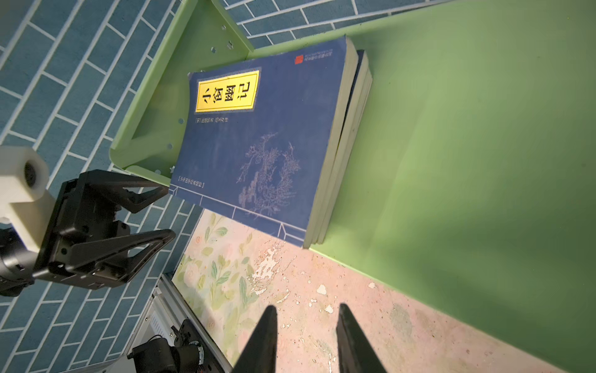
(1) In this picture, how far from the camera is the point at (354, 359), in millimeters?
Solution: 61 millimeters from the camera.
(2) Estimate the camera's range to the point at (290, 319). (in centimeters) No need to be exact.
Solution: About 44 centimeters.
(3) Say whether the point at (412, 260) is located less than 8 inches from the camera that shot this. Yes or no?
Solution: Yes.
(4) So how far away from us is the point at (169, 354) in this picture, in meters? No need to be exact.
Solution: Its depth is about 0.44 meters.
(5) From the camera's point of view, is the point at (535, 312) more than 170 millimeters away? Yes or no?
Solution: No.
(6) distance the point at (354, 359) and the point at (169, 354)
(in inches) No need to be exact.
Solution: Looks like 22 inches.
